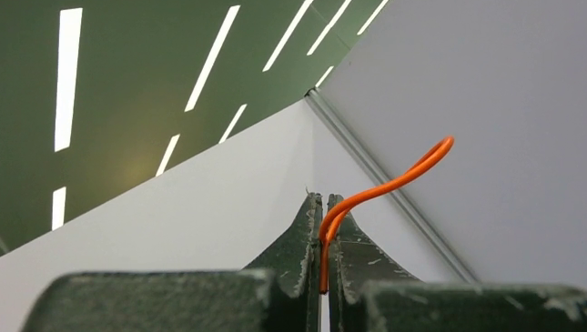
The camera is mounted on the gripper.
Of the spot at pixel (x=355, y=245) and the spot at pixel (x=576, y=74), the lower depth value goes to the spot at pixel (x=355, y=245).
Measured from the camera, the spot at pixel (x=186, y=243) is 66.5 centimetres away.
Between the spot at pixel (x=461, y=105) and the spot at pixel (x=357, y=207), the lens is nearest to the spot at pixel (x=461, y=105).
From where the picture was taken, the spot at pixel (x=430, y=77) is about 77.7 centimetres away.
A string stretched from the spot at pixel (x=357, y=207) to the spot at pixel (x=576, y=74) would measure 49.2 centimetres.
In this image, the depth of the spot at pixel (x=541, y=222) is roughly 74.7 centimetres.
